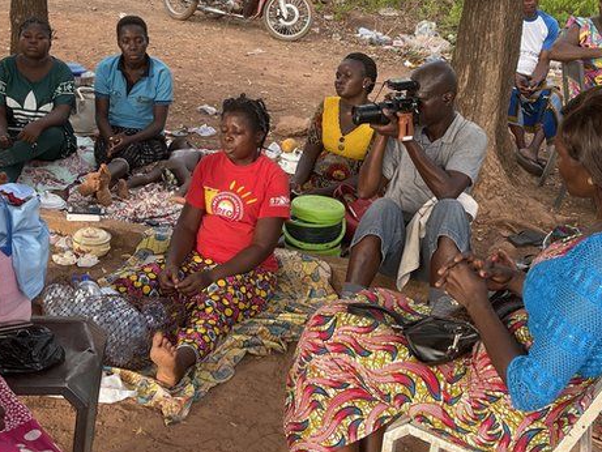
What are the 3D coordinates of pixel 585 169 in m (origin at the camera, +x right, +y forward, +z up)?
(0.75, 2.23, 0.15)

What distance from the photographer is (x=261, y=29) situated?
1090cm

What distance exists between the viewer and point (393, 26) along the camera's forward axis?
1148 centimetres

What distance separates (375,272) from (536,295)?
1.88m

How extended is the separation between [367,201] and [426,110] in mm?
735

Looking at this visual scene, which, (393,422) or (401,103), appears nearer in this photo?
(393,422)

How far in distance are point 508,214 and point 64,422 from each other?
11.4 ft

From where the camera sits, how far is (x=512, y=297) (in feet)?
8.79

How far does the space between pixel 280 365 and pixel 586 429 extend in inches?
67.6

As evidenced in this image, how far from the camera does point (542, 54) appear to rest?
6734 millimetres

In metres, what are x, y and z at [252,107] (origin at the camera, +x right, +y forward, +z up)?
(-0.22, 3.90, 0.54)

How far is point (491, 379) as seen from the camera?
2516 millimetres

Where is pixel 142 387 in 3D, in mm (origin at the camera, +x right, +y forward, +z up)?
(-642, 3497, -655)

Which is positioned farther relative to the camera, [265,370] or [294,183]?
[294,183]

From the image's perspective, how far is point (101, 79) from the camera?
5.71 m

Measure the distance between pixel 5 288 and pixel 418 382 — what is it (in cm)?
148

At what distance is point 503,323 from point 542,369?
33 cm

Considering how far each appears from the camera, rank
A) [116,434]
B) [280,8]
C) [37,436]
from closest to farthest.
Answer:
[37,436] → [116,434] → [280,8]

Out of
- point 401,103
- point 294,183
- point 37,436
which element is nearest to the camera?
point 37,436

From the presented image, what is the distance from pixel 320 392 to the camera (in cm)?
268

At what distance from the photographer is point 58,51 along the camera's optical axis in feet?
28.3

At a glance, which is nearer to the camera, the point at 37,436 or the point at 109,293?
the point at 37,436

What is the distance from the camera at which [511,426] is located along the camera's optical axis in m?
2.49
